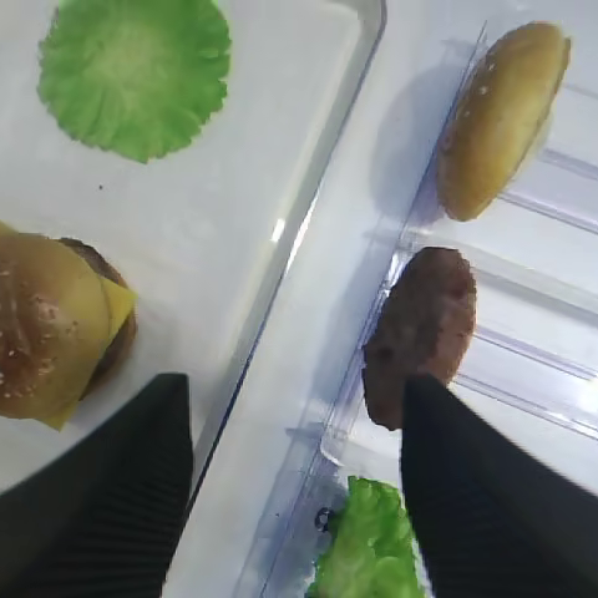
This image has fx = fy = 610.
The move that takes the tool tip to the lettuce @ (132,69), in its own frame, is 0.098 m left, 0.051 m up and 0.282 m forward.
